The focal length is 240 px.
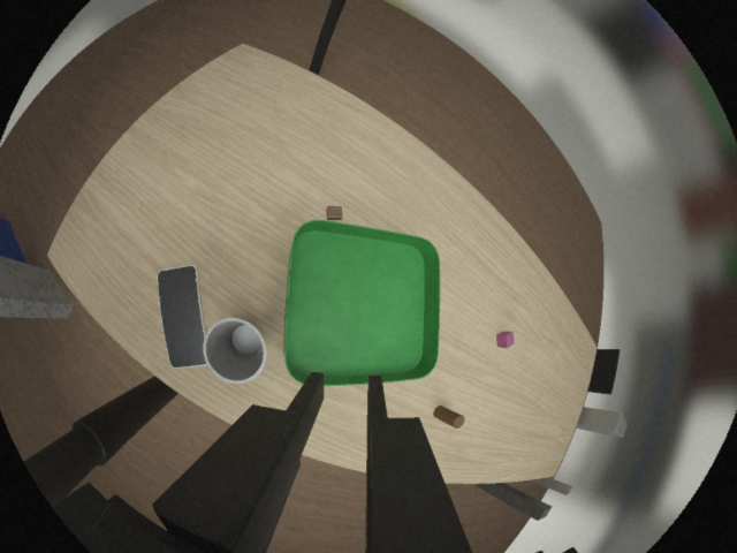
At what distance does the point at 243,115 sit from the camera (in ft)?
1.093

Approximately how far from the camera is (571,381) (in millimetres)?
626

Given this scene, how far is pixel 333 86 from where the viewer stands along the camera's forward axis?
41.0 cm

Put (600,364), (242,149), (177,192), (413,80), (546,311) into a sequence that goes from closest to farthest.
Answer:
(177,192)
(242,149)
(546,311)
(600,364)
(413,80)

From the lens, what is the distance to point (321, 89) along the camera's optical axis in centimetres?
39.9

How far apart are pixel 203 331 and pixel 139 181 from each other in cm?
27.8

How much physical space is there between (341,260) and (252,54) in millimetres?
536

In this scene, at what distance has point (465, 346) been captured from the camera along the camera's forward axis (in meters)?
0.437

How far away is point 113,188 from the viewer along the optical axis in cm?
23.0

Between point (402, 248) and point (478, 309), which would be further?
point (478, 309)

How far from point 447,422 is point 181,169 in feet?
2.008

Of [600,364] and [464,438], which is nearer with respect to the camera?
[464,438]

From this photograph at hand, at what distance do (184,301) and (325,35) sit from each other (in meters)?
1.632

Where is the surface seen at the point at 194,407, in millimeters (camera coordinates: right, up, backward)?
(-913, -684, -916)

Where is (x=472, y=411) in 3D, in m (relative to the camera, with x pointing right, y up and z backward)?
(0.220, -0.285, -0.427)

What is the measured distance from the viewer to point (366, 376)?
0.349m

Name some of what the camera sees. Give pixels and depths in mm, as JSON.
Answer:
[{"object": "cube", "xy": [504, 339], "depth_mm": 450}, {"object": "phone", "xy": [182, 316], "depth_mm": 263}, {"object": "block", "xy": [334, 212], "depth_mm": 362}, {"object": "tray", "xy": [361, 304], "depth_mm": 367}, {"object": "cylinder", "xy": [449, 416], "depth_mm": 354}, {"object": "cup", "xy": [235, 350], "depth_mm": 282}]

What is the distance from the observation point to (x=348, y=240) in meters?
0.373
